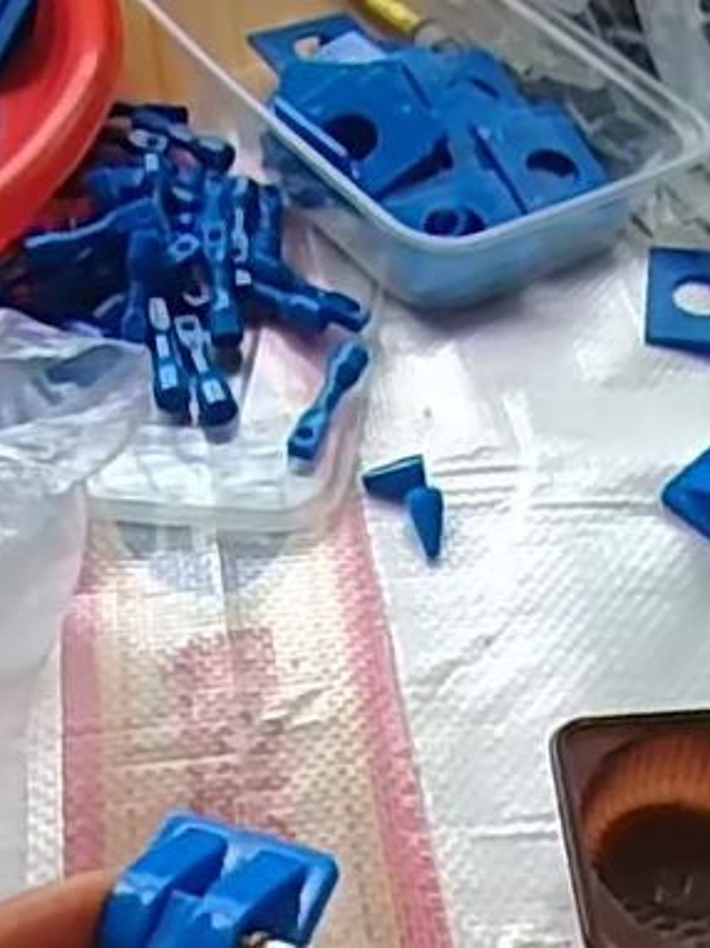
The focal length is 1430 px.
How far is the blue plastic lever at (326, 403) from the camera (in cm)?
37.6
